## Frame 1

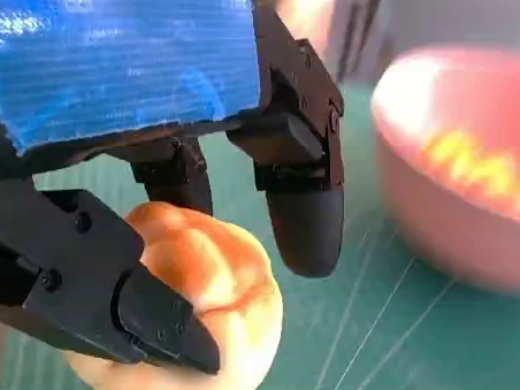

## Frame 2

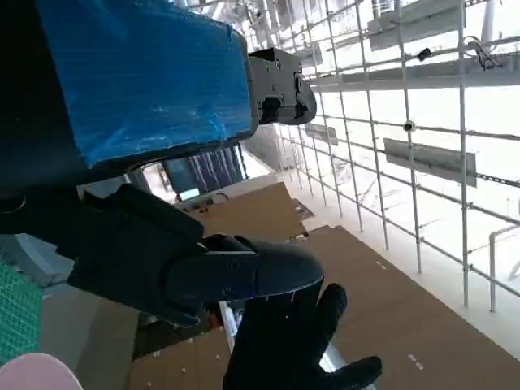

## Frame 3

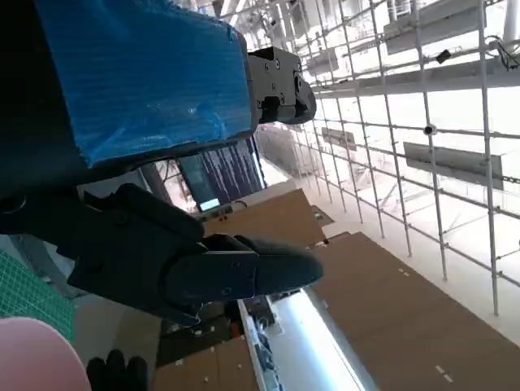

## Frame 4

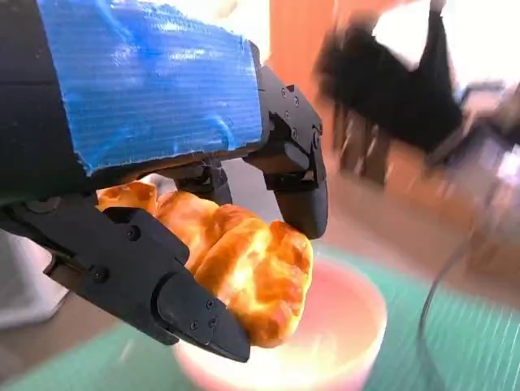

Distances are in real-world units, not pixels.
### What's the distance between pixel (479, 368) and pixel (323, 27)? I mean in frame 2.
147.7 in

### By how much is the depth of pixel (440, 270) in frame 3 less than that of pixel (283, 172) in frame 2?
102.0 in

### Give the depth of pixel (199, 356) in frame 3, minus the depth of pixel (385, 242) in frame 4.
23.9 in

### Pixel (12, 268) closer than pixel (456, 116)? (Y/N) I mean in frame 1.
Y

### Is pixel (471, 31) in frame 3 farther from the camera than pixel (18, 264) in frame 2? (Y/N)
Y

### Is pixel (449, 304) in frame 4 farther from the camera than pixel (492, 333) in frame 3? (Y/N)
N

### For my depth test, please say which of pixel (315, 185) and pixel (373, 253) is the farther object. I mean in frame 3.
pixel (315, 185)

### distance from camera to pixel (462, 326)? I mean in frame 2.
87.5 in

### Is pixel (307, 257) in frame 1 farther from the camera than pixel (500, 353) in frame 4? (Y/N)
N

